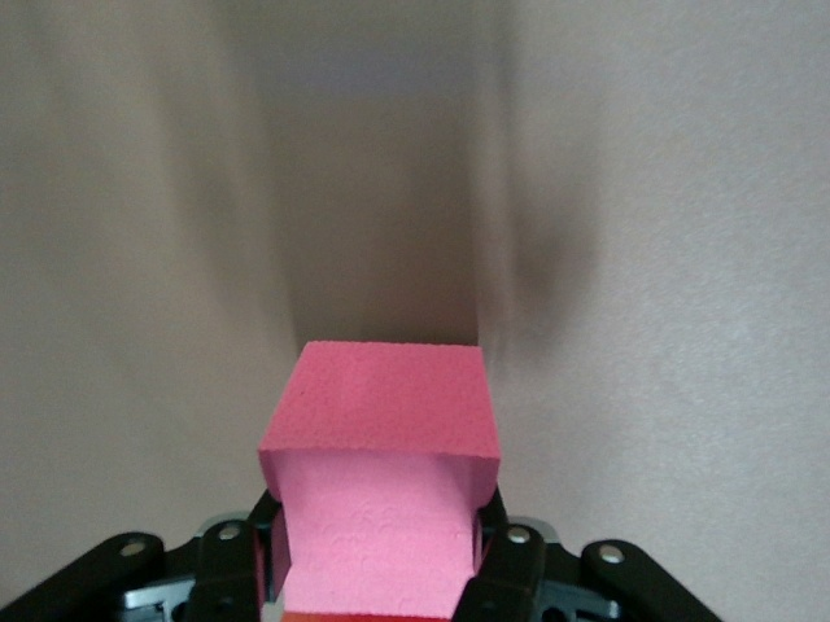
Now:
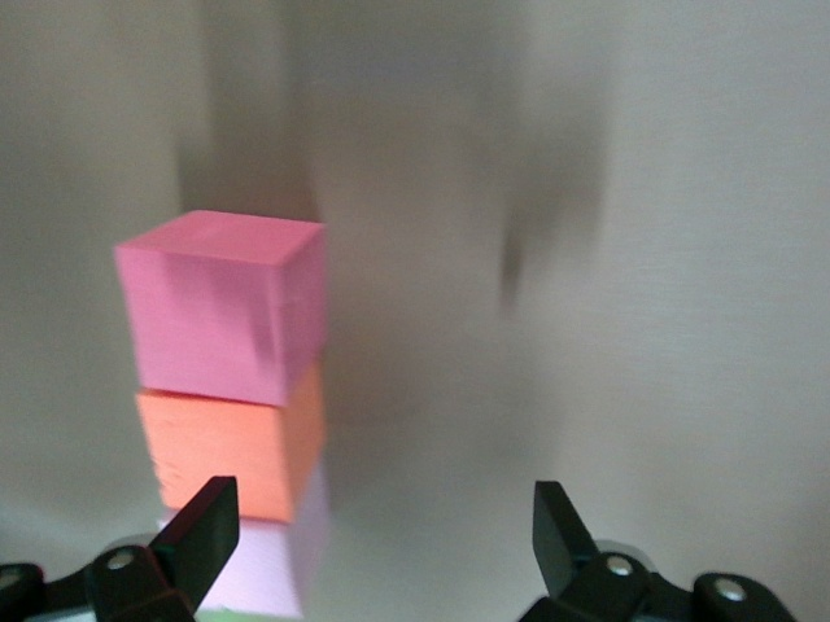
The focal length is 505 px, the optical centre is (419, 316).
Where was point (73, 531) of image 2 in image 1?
out of view
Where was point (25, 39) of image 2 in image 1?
[117, 189]
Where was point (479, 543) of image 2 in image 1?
out of view
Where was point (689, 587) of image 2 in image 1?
on the gripper
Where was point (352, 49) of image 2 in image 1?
[529, 170]
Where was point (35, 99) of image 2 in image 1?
[127, 251]
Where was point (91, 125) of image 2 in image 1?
[190, 274]
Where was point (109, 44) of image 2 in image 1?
[213, 186]
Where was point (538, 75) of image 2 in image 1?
[802, 185]
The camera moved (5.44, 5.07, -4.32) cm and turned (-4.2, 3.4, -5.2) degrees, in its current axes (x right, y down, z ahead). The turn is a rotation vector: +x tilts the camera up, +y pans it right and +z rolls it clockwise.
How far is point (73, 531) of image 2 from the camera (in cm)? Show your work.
Match in image 1: out of view, so can't triangulate
Depth ≈ 37.7 cm
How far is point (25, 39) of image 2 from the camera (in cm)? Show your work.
Match in image 1: (117, 189)
Lens distortion: small
Corrected for the turn = (117, 189) rotated by (4.2, -3.4, 5.2) degrees = (82, 113)
Disparity in y = 113 − 39 = 74 px
Pixels from centre = 113 − 316 = -203 px
Depth = (focal length × move down − pixels from centre × move ahead) / disparity = (505 × 5.07 − (-203) × (-4.32)) / 74 = (2560.35 − 876.96) / 74 = 1683.39 / 74 = 22.7 cm
